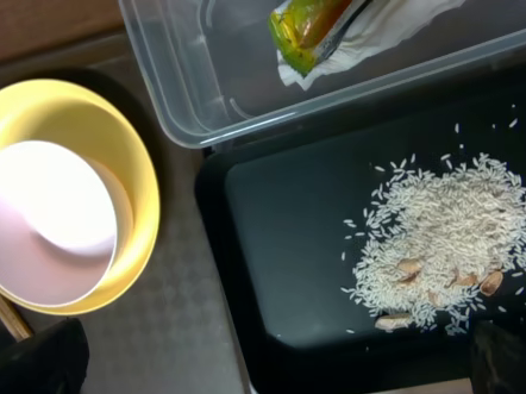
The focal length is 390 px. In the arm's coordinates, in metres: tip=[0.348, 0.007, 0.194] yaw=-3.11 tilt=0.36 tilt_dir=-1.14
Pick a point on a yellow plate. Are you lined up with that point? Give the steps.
Yellow plate: pixel (50, 111)
Where the gripper would land: (312, 232)
Gap right in the image ≈ -0.212 m
Gap up in the image ≈ 0.093 m
Image right, in the arm's axes = (cos(yaw), sin(yaw)) = (cos(-3.11), sin(-3.11)) = (-1.000, -0.032)
Image up, in the arm's axes = (-sin(yaw), cos(yaw)) = (0.032, -1.000)
Move = gap right * image right + gap up * image up = -0.212 * (-1.000, -0.032) + 0.093 * (0.032, -1.000) = (0.215, -0.086) m
Goal = tip + move = (0.348, 0.007) + (0.215, -0.086) = (0.563, -0.079) m
Distance to move = sqrt(0.215^2 + (-0.086)^2) = 0.232 m
Lined up (within 0.02 m)? 0.232 >= 0.02, so no
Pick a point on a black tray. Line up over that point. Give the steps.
Black tray: pixel (290, 183)
Where the gripper would land: (312, 232)
Gap right in the image ≈ -0.017 m
Gap up in the image ≈ 0.037 m
Image right, in the arm's axes = (cos(yaw), sin(yaw)) = (cos(-3.11), sin(-3.11)) = (-1.000, -0.032)
Image up, in the arm's axes = (-sin(yaw), cos(yaw)) = (0.032, -1.000)
Move = gap right * image right + gap up * image up = -0.017 * (-1.000, -0.032) + 0.037 * (0.032, -1.000) = (0.018, -0.036) m
Goal = tip + move = (0.348, 0.007) + (0.018, -0.036) = (0.366, -0.029) m
Distance to move = sqrt(0.018^2 + (-0.036)^2) = 0.040 m
Lined up before moving (within 0.02 m)? 0.040 >= 0.02, so no
